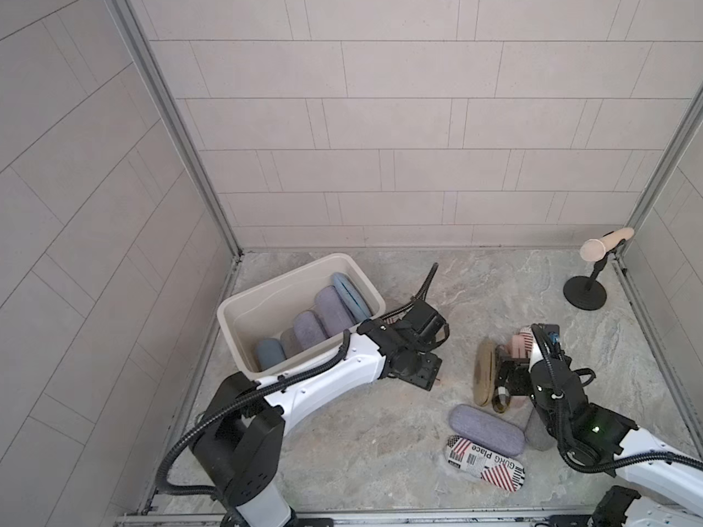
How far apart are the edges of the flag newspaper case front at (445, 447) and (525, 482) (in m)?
0.165
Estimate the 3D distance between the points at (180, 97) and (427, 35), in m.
0.562
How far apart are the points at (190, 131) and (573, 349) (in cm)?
106.8
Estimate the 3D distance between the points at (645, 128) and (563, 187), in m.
0.227
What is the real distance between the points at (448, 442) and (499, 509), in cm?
15.5
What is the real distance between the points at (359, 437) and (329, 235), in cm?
60.9
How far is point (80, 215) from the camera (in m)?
0.684
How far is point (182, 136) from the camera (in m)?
0.951
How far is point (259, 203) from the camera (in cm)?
113.6
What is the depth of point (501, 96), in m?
0.918
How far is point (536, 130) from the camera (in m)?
0.973
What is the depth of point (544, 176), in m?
1.081
